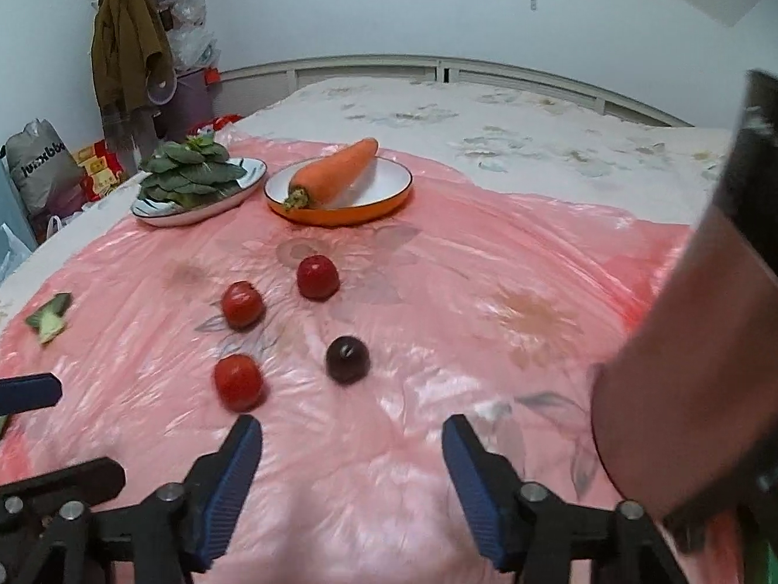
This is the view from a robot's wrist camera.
Is it correct to say that the carrot @ (333, 170) sits nearer to the camera than the dark plum @ (347, 359)?
No.
Would the carrot @ (333, 170) lead if the carrot @ (333, 170) and the dark plum @ (347, 359) got reeled in toward the camera together?
No.
